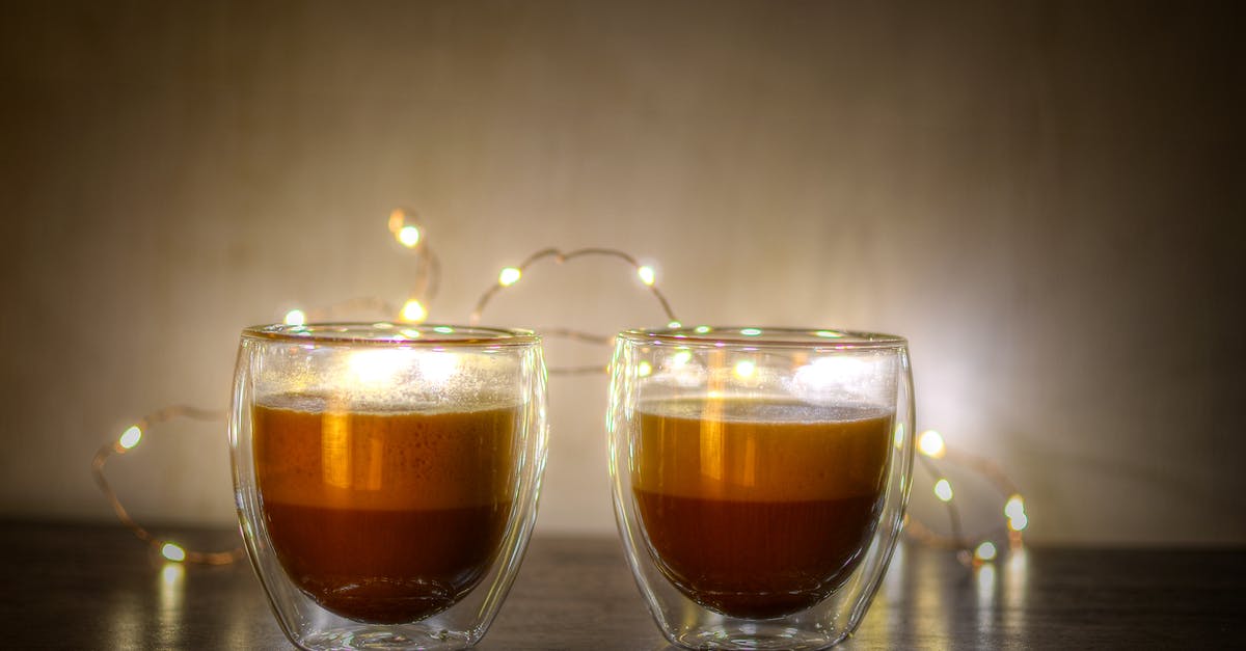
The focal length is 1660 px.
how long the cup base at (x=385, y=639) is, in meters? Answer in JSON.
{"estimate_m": 0.050}

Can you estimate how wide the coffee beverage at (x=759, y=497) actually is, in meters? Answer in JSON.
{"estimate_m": 0.067}

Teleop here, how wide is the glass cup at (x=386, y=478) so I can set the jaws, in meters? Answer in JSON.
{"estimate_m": 0.087}

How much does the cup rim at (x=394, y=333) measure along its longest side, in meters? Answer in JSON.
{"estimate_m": 0.084}

